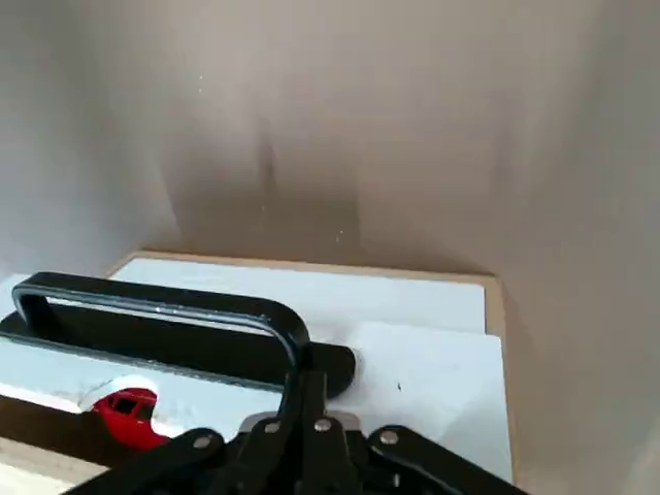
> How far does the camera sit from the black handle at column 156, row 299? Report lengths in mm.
175 mm.
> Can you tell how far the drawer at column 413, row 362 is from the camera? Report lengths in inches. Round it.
8 in.
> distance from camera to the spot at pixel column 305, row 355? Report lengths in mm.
167 mm.
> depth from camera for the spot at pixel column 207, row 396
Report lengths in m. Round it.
0.17 m.
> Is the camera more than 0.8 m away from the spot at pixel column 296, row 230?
No.
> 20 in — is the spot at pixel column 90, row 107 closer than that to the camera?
Yes.
